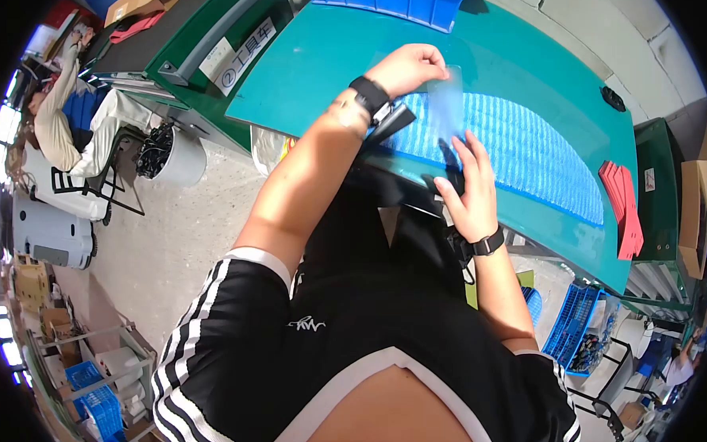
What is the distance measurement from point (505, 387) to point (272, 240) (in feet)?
0.989

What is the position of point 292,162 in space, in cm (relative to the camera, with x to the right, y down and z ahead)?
(-7.3, -6.9, 27.8)

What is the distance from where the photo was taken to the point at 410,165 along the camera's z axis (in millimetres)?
351

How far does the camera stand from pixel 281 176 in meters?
0.279

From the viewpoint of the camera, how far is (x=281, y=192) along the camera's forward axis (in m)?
0.273

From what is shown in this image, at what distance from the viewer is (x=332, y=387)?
6.40 inches

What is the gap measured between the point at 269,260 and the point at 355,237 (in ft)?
1.151

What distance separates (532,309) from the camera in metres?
0.770

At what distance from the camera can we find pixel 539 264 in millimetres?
1012

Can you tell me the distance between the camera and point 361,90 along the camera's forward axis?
25.8cm

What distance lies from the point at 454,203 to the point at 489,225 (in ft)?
0.211

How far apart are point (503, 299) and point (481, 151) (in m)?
0.218

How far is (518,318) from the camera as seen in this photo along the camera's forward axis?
11.58 inches

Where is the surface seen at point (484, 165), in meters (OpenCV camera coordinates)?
(0.171, -0.073, 0.282)

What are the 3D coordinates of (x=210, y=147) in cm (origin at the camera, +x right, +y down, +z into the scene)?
(-81.1, -41.7, 117.1)

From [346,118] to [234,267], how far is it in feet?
0.675

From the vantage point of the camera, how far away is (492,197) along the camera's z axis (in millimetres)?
293
